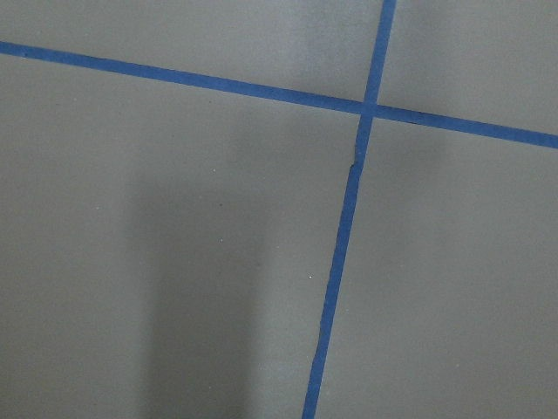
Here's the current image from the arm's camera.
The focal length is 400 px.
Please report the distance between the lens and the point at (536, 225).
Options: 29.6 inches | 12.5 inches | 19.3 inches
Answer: 12.5 inches
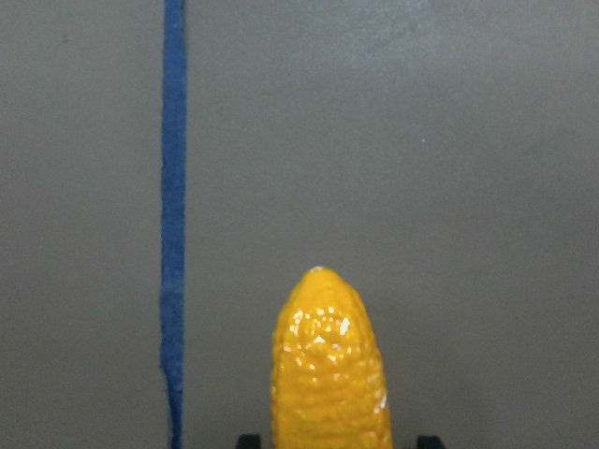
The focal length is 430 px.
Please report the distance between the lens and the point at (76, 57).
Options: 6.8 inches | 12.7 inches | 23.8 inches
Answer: 6.8 inches
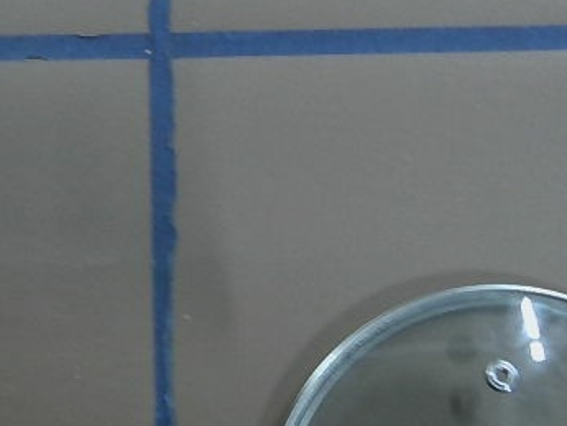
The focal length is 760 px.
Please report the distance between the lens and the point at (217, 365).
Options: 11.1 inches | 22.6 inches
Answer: 11.1 inches
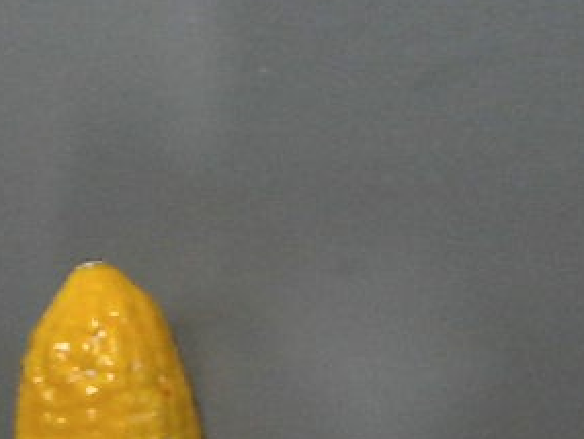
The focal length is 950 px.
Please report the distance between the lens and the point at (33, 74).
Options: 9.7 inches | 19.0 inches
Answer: 9.7 inches
